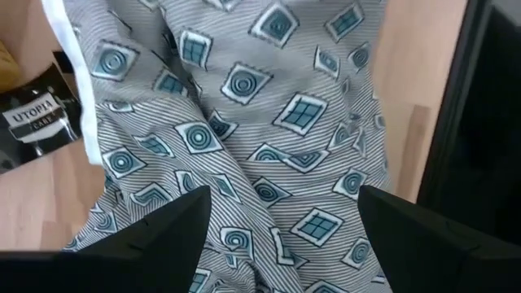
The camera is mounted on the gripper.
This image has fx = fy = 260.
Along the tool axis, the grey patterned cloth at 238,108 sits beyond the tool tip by 30 millimetres.
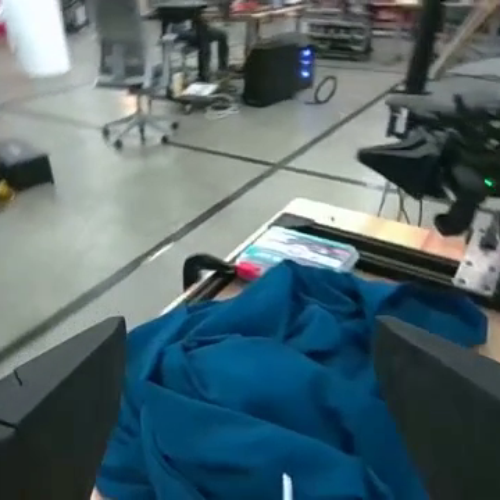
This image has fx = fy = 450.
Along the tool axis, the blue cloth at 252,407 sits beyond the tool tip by 205 millimetres.
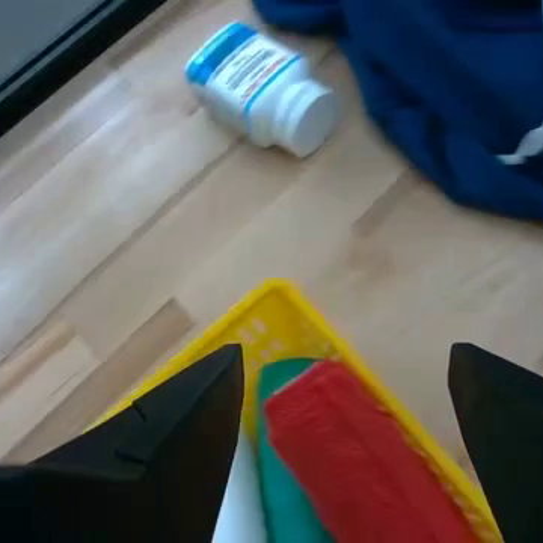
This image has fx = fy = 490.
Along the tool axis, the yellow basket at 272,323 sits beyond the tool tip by 99 millimetres.
